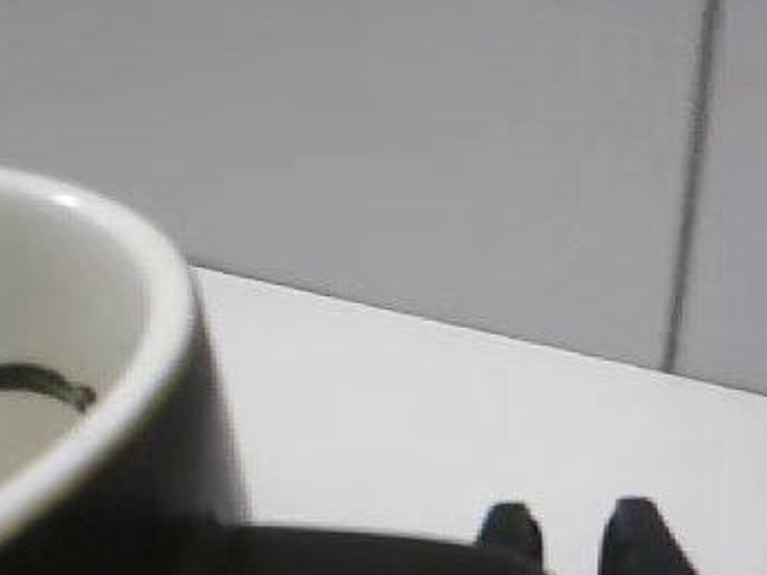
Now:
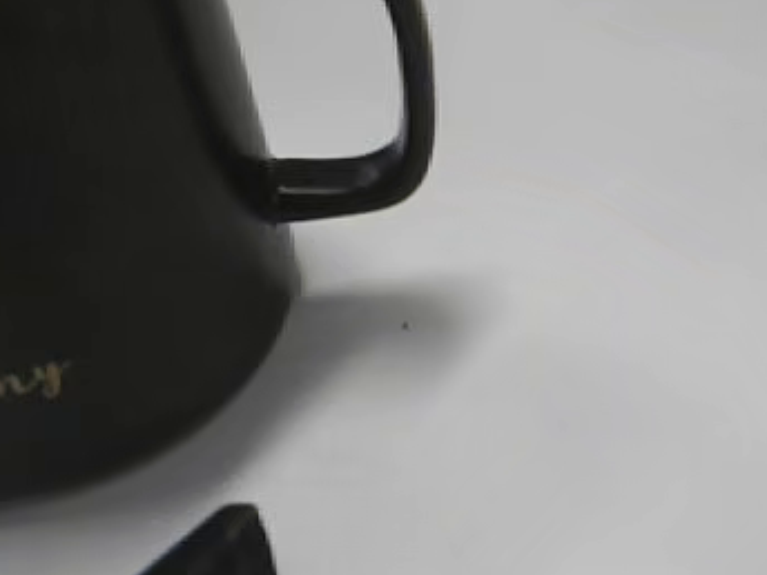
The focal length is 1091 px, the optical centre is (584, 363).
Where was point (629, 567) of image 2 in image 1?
out of view
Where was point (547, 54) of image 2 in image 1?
out of view
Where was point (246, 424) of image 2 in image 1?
out of view
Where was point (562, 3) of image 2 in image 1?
out of view
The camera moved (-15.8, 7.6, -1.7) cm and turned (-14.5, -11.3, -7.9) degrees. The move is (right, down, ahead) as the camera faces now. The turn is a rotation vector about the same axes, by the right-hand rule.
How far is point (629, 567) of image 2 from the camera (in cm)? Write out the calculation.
Match in image 1: out of view, so can't triangulate
Depth ≈ 17.4 cm
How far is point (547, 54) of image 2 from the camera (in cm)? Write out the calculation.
Match in image 1: out of view, so can't triangulate
Depth ≈ 27.2 cm
